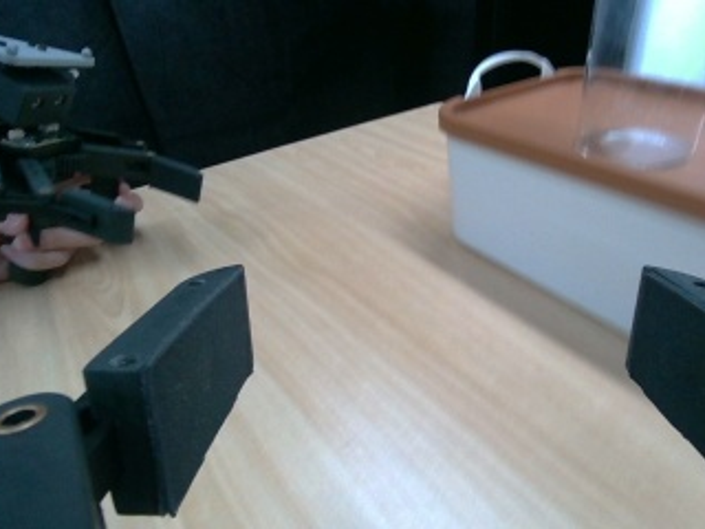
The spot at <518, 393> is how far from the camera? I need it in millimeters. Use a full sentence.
Looking through the camera, the spot at <518, 393> is about 237 millimeters away.
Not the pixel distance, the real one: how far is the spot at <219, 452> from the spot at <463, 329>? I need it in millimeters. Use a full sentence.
The spot at <463, 329> lies at a distance from the spot at <219, 452> of about 147 millimeters.
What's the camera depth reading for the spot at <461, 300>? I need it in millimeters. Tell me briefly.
The camera depth at the spot at <461, 300> is 306 millimeters.
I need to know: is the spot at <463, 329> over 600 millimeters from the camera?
no
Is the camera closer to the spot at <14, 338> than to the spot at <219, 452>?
no
